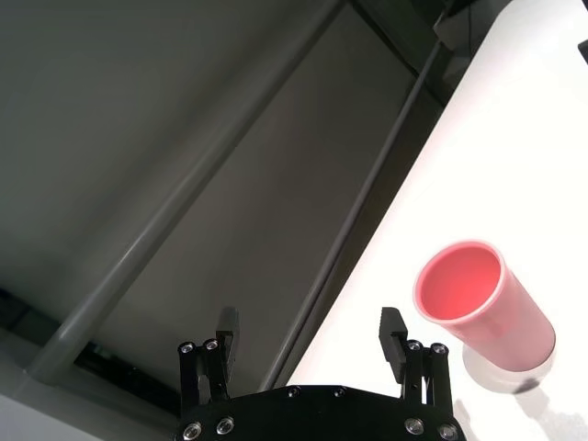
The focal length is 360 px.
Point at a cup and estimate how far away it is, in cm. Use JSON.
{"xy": [469, 293], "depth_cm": 27.0}
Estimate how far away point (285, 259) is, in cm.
98.7
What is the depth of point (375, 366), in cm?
35.8
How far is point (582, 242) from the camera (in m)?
0.279
